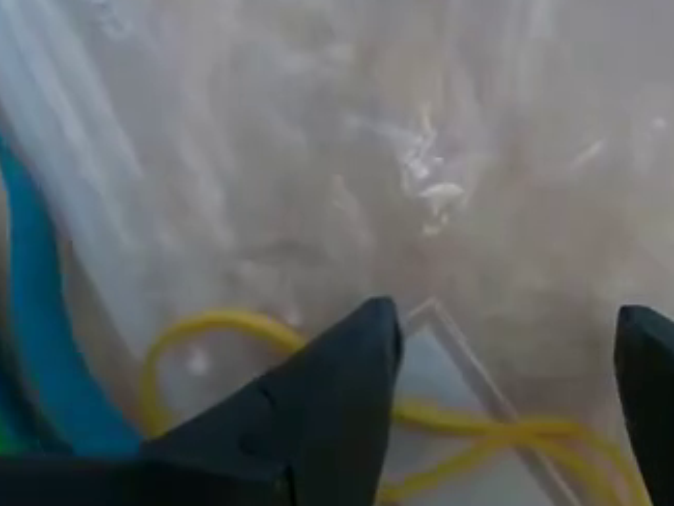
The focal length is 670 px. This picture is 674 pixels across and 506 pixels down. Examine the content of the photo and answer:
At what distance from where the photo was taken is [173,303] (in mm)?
113

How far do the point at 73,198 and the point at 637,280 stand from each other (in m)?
0.09

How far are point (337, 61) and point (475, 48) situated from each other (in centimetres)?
2.4

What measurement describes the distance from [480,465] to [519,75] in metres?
0.07

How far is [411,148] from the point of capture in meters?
0.11

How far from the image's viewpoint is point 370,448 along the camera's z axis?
73 mm

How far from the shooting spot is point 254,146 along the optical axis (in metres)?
0.11

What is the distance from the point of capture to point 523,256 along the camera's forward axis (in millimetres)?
109

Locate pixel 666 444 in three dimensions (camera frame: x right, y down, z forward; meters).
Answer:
(0.043, 0.025, 0.083)

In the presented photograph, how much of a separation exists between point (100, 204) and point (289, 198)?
0.097 ft

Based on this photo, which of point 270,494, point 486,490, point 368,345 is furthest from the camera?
point 486,490

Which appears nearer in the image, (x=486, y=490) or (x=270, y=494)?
(x=270, y=494)

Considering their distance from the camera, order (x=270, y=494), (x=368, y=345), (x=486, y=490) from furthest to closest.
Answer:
1. (x=486, y=490)
2. (x=368, y=345)
3. (x=270, y=494)

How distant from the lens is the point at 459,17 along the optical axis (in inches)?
4.44

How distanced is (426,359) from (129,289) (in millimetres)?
48

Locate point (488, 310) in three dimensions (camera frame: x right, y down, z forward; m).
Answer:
(0.025, 0.009, 0.109)

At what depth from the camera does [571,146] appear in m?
0.11

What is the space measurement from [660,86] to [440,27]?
41 mm

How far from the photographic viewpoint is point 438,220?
0.11 metres

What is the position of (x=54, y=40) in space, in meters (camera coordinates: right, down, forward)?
(-0.045, -0.035, 0.116)

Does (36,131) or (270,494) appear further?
(36,131)

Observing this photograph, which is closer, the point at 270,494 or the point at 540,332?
the point at 270,494

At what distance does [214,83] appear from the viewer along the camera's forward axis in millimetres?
113
